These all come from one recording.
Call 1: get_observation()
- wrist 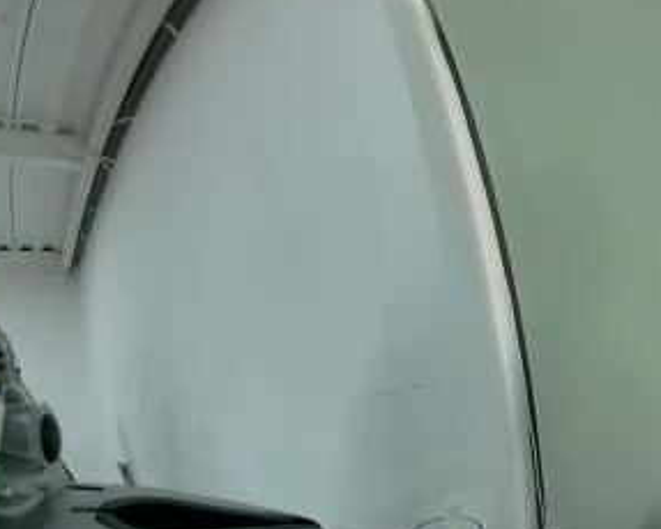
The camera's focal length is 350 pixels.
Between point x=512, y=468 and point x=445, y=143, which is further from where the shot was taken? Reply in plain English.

That would be point x=445, y=143.

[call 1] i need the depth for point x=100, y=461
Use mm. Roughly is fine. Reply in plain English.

The camera is 2400 mm from point x=100, y=461.

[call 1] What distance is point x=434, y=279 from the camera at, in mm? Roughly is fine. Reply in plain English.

420 mm or so.

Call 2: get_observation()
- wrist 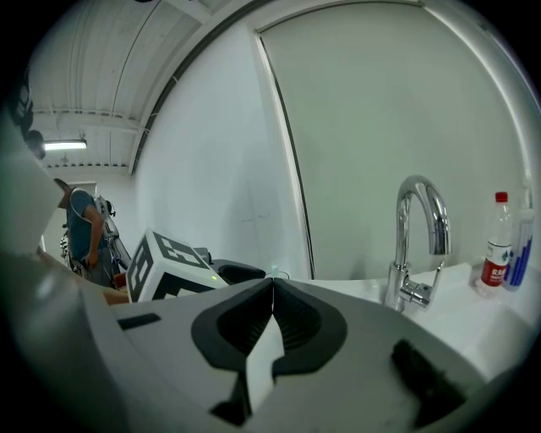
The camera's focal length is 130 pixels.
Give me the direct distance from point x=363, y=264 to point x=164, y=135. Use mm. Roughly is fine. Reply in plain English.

I get 1743 mm.

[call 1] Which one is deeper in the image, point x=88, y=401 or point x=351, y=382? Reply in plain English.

Farther: point x=88, y=401

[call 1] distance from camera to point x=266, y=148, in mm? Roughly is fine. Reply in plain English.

About 776 mm from the camera.

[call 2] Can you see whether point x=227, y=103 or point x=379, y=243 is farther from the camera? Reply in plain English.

Point x=227, y=103, by depth.

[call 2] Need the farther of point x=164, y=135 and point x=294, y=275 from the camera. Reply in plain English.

point x=164, y=135

